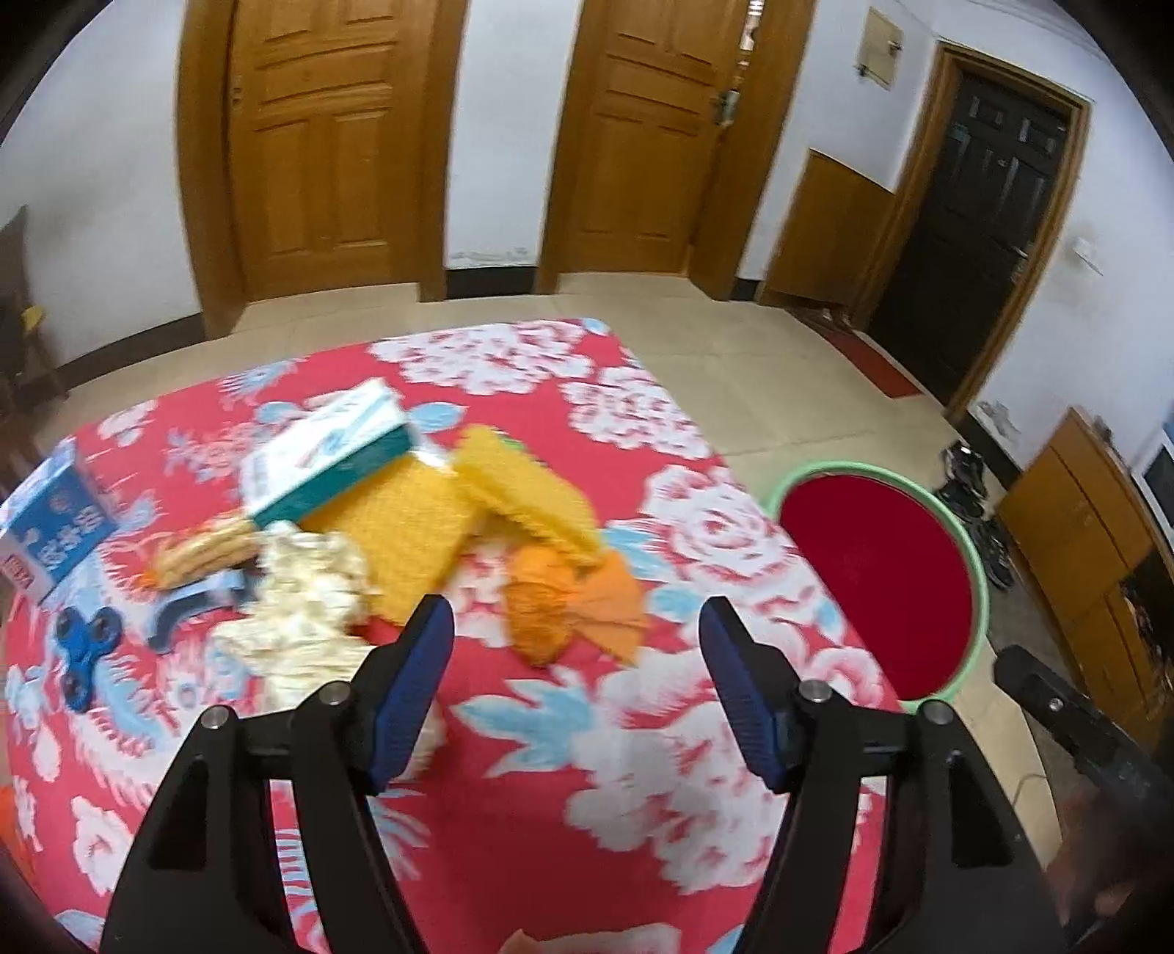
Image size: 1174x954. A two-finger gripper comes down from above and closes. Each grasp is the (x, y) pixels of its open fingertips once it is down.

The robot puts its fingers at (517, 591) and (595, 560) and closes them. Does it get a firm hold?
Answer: No

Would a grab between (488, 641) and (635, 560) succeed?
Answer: Yes

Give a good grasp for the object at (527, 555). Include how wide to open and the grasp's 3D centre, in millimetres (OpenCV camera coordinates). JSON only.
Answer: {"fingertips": [[478, 606], [628, 547]], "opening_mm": 81, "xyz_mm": [-11, 42, 209]}

